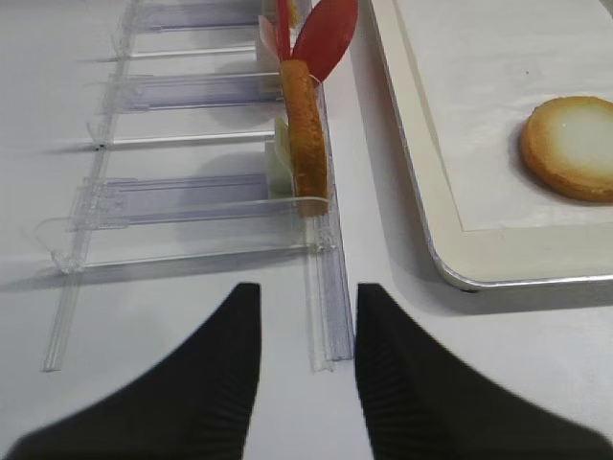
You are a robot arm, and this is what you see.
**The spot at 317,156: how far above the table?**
Relative to the table, the height of the spot at 317,156 is 0.081m.

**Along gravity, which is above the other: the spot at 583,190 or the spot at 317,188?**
The one that's higher is the spot at 317,188.

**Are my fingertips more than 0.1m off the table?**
yes

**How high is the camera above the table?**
The lens's height over the table is 0.281m.

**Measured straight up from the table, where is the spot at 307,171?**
Relative to the table, the height of the spot at 307,171 is 0.074m.

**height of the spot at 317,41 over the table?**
Relative to the table, the height of the spot at 317,41 is 0.056m.

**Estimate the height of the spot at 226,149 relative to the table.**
Measured up from the table, the spot at 226,149 is at 0.000m.

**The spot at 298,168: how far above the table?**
Relative to the table, the height of the spot at 298,168 is 0.075m.

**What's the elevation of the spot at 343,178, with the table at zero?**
Relative to the table, the height of the spot at 343,178 is 0.000m.

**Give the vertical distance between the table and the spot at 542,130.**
Measured up from the table, the spot at 542,130 is at 0.019m.

